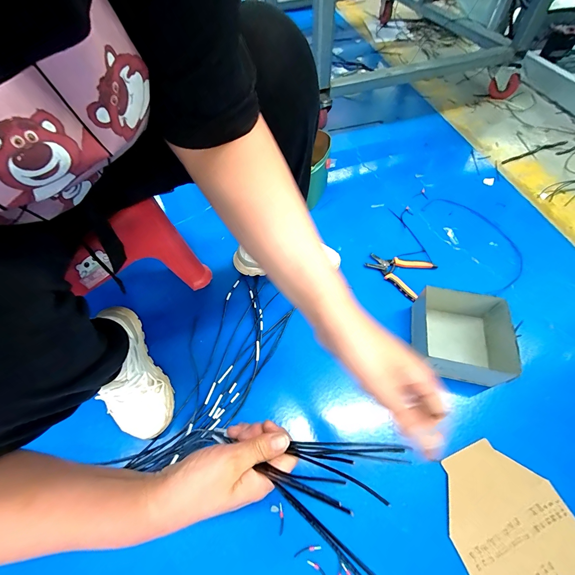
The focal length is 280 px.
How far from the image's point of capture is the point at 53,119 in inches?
6.33

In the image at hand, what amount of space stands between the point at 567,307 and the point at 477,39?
1.079 m

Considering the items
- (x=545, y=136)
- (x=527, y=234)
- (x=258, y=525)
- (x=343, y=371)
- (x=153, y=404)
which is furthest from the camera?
(x=545, y=136)

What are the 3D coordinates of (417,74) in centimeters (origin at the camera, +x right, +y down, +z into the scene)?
(53.6, -88.0, 116.4)

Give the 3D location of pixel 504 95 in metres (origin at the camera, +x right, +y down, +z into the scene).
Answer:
(0.777, -0.687, 1.011)

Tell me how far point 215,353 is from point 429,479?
1.489ft

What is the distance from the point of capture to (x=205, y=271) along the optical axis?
695 mm

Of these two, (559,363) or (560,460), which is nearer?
(560,460)

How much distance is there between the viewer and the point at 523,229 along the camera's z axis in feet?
2.446

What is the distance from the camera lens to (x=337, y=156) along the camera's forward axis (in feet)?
3.045

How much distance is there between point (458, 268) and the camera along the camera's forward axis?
2.296 ft

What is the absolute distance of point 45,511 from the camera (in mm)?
204

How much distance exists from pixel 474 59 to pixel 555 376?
1.204 m

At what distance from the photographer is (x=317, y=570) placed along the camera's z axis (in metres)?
0.418

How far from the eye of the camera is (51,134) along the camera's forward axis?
16.0 cm

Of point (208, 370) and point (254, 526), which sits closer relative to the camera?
point (254, 526)

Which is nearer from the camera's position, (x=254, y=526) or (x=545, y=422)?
(x=254, y=526)

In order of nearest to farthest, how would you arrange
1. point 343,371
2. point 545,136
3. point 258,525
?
1. point 258,525
2. point 343,371
3. point 545,136

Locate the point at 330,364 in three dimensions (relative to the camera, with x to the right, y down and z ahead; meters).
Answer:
(0.090, 0.160, 0.583)

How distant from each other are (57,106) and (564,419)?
812 mm

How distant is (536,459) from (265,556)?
0.480 metres

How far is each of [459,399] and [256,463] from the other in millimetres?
444

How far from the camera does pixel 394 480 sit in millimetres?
471
